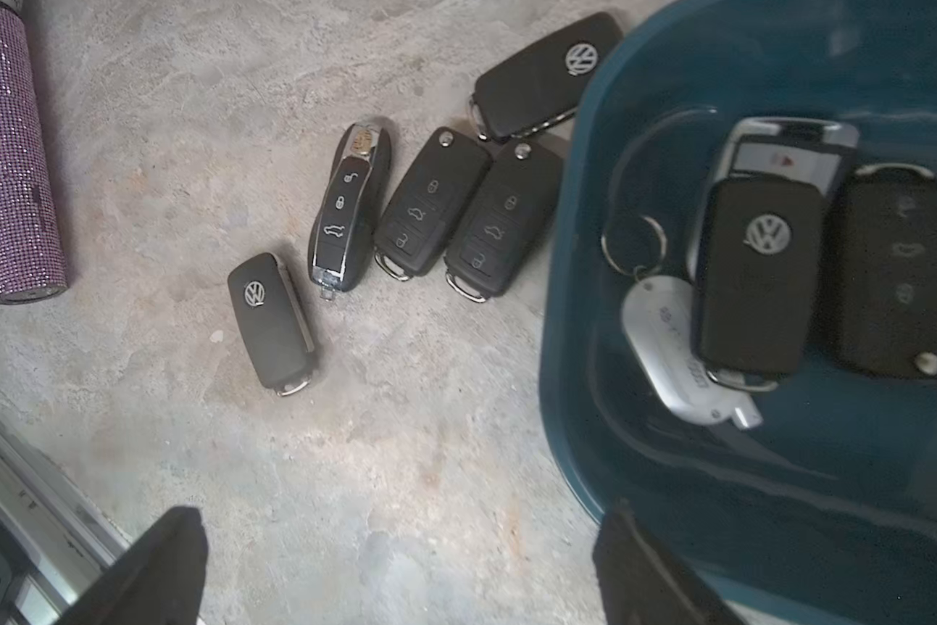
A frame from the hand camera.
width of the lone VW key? About 0.037 m
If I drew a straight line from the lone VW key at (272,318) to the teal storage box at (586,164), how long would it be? About 0.170 m
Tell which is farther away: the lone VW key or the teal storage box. The lone VW key
